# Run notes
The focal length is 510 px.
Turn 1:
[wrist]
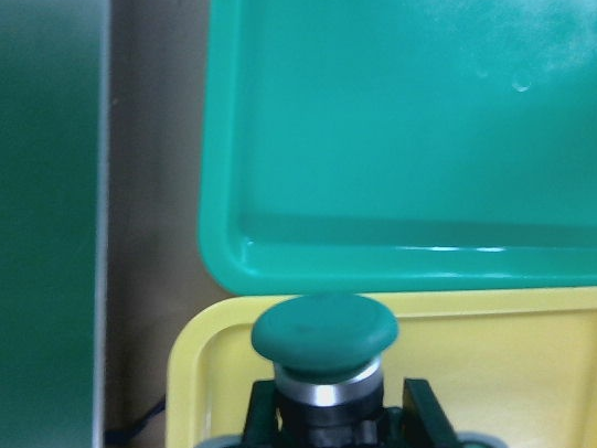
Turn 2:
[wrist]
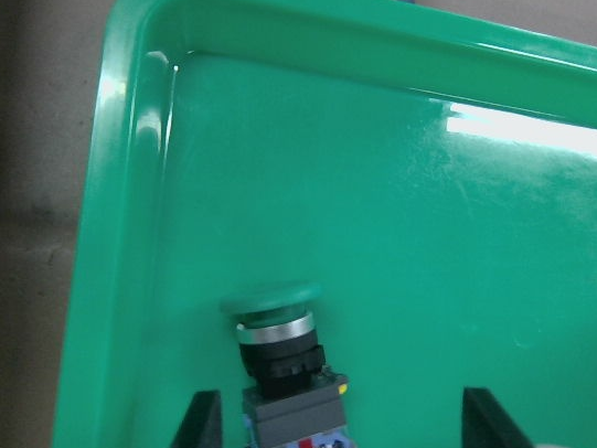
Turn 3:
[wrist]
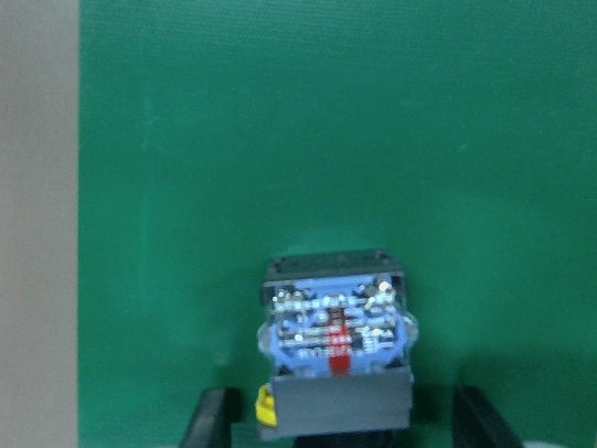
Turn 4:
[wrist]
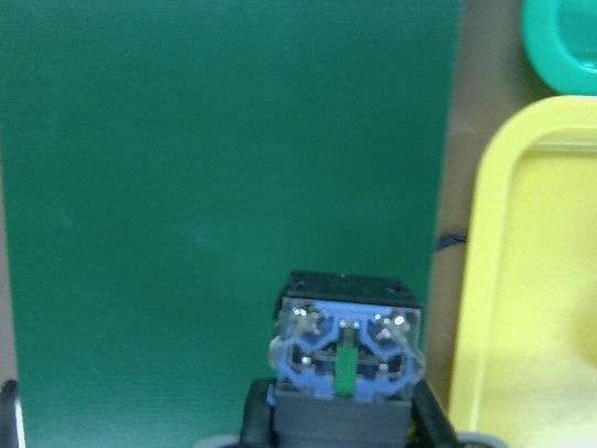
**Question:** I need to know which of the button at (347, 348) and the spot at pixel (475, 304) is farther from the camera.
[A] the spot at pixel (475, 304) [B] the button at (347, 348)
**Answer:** [A]

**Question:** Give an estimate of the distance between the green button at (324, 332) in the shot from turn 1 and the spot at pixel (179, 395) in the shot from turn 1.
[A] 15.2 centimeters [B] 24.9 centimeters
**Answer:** [A]

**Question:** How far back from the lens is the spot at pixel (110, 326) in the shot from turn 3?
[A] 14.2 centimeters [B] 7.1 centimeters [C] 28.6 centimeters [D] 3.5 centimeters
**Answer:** [A]

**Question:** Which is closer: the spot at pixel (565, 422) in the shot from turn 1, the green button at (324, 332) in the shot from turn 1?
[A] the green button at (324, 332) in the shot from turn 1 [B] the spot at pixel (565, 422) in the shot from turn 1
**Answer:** [A]

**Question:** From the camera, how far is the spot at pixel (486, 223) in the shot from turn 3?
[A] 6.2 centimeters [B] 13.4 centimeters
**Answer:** [B]

